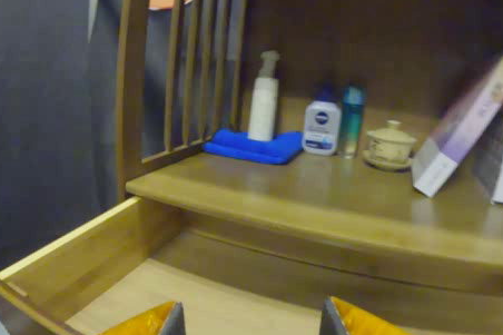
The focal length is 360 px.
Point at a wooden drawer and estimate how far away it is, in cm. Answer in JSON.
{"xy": [149, 255], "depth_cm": 44.4}
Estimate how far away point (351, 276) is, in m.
0.444
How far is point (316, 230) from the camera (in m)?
0.338
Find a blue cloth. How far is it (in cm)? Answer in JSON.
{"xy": [229, 144], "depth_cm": 57.2}
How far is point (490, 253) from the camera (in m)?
0.290
